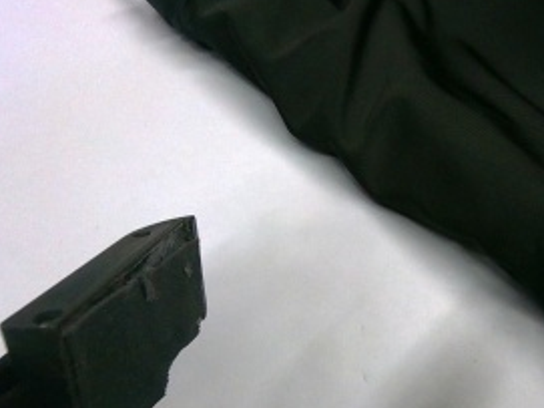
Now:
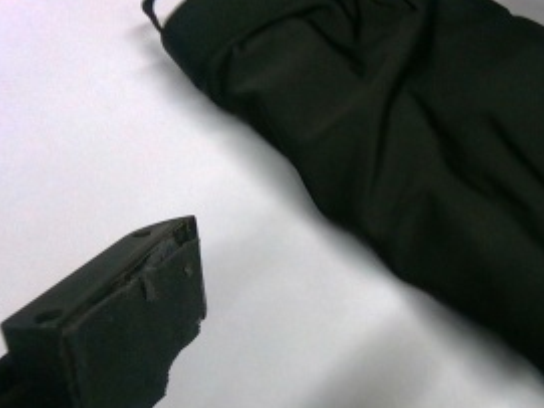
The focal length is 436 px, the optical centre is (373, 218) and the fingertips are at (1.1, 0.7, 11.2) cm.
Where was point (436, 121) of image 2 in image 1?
[418, 31]
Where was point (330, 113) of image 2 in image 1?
[303, 34]
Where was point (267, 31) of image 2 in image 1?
out of view
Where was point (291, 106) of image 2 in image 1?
[262, 29]
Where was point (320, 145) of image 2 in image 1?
[290, 60]
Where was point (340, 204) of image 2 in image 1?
[312, 124]
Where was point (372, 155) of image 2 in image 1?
[346, 74]
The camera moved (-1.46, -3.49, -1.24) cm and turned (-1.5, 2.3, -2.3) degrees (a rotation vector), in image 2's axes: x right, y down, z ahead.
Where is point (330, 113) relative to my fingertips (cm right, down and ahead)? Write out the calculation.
In image 1: (303, 34)
Lens distortion: small
Corrected for the turn = (303, 34) rotated by (1.5, -2.3, 2.3) degrees = (292, 16)
Disparity in y = 16 − 113 = -97 px
Pixels from centre = 16 − 218 = -202 px
Depth = (focal length × move down − pixels from centre × move ahead) ÷ disparity = (436 × (-3.49) − (-202) × (-1.24)) ÷ (-97) = (-1521.64 − 250.48) ÷ (-97) = -1772.12 ÷ (-97) = 18.3 cm
Right of the camera = (x − centre x) × depth ÷ focal length = (330 − 373) × 18.3 ÷ 436 = -1.8 cm
Down from the camera = (y − centre y) × depth ÷ focal length = (113 − 218) × 18.3 ÷ 436 = -4.4 cm
Offset = (right, down, depth) − fingertips = (-1.8, -4.4, 18.3) − (1.1, 0.7, 11.2) = (-2.9, -5.1, 7.1) cm
Between the fingers? no
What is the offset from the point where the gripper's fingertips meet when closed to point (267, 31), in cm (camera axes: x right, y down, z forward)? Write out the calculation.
In image 1: out of view, so can't triangulate
Depth by eye ≈ 19.4 cm
Right of the camera = (x − centre x) × depth ÷ focal length = (267 − 373) × 19.4 ÷ 436 = -4.7 cm
Down from the camera = (y − centre y) × depth ÷ focal length = (31 − 218) × 19.4 ÷ 436 = -8.3 cm
Offset = (right, down, depth) − fingertips = (-4.7, -8.3, 19.4) − (1.1, 0.7, 11.2) = (-5.8, -9.0, 8.2) cm
Between the fingers? no
